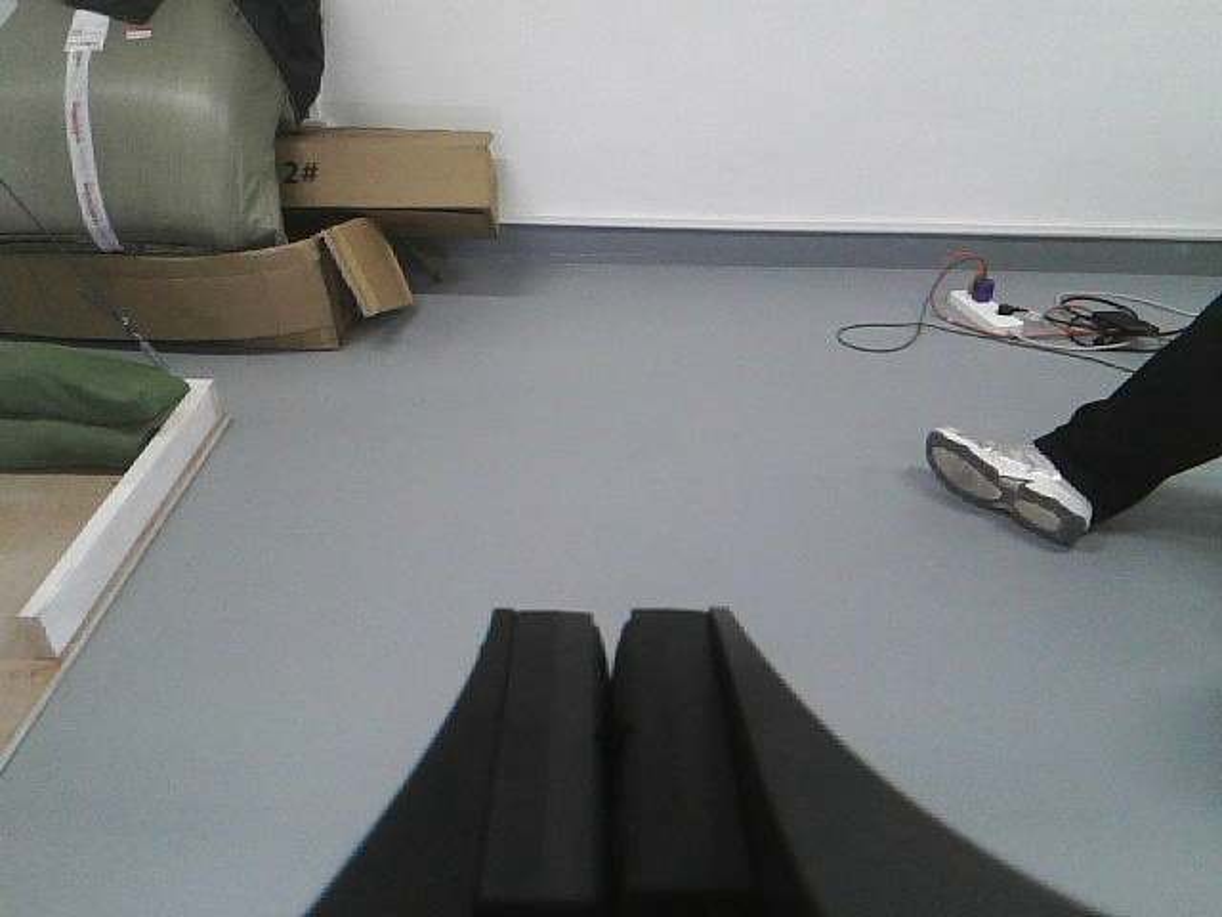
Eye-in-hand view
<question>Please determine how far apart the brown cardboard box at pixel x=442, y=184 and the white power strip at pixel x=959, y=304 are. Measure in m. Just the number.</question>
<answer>1.31</answer>
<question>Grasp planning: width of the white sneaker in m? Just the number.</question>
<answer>0.12</answer>
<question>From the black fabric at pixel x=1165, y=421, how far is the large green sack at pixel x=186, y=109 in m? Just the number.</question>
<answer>1.89</answer>
